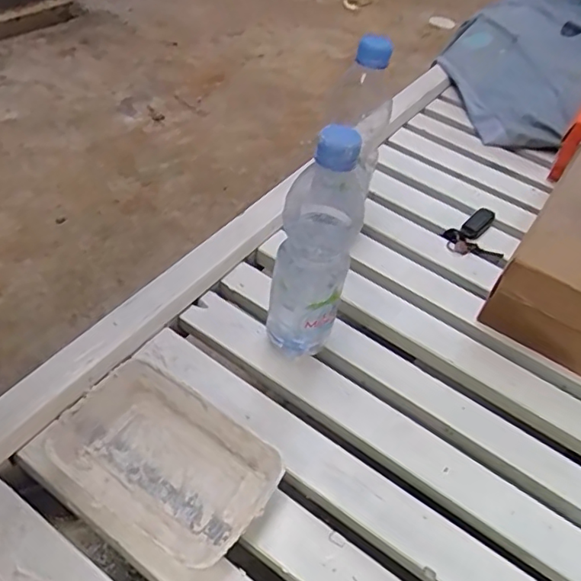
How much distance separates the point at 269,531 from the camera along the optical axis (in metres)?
0.45

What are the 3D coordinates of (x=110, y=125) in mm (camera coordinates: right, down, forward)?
(-497, -457, 1562)

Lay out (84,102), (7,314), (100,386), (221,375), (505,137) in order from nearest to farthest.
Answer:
(100,386)
(221,375)
(505,137)
(7,314)
(84,102)

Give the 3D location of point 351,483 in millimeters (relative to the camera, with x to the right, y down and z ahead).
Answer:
(53, 168, 494)

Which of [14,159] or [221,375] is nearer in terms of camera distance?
[221,375]

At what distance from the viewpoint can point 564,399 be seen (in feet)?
1.93

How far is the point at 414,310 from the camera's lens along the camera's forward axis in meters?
0.65

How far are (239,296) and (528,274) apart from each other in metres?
0.30

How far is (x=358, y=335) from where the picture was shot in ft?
2.00

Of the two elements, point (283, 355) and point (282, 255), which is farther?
point (283, 355)

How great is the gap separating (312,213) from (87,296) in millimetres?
773

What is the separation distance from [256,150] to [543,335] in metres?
1.11

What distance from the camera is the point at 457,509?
0.49 metres

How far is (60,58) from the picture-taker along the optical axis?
1.70 metres

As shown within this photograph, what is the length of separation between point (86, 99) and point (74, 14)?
60.8 centimetres

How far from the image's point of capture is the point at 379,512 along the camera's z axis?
47.8 cm

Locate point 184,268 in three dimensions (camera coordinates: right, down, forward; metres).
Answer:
(-0.111, -0.023, 0.589)

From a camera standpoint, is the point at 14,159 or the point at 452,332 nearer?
the point at 452,332

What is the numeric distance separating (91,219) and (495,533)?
1041 mm

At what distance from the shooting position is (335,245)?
1.591 ft

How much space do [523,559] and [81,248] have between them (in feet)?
3.29

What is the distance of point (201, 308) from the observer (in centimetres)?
60.2

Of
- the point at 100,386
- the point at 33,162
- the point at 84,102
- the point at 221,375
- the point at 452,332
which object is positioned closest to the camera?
the point at 100,386
